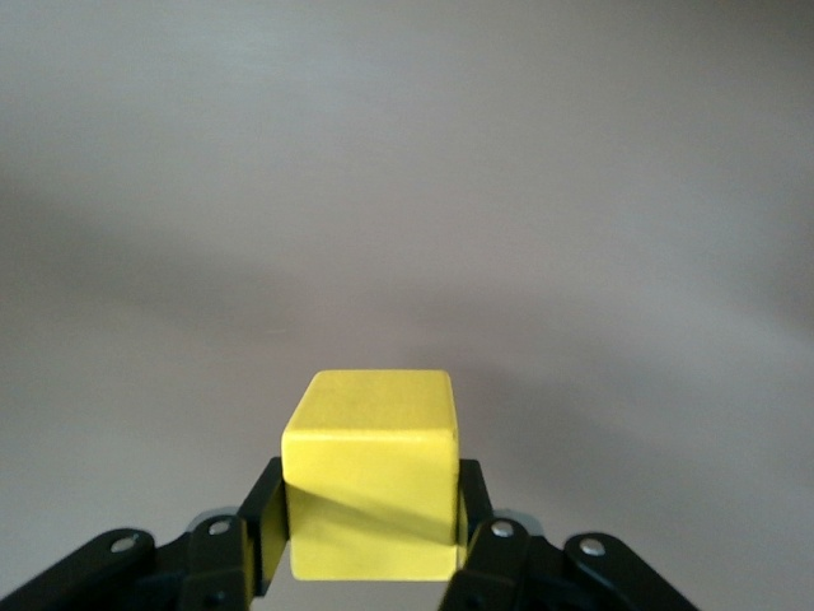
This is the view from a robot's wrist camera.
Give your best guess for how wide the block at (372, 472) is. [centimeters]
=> 4.8 centimeters.
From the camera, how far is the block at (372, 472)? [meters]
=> 0.136 meters.
